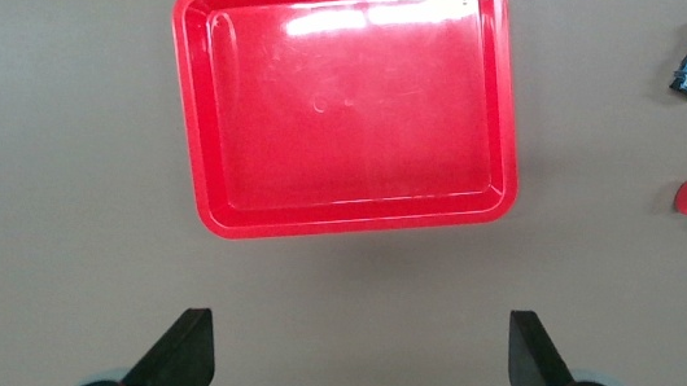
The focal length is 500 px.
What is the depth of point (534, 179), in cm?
53.5
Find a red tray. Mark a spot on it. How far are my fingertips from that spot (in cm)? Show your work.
Where the fingertips would meet: pixel (362, 321), depth ≈ 16.4 cm
Red tray: pixel (344, 93), depth ≈ 53.0 cm
Ahead = object depth − fingertip depth = 53.0 − 16.4 = 36.6 cm
Right of the fingertips ≈ -4.2 cm
Down from the fingertips ≈ -10.2 cm
Total distance = √(ahead² + right² + down²) = √(36.6² + (-4.2)² + (-10.2)²) = 38.2 cm
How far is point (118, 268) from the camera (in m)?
0.569
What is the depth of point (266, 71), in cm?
53.0
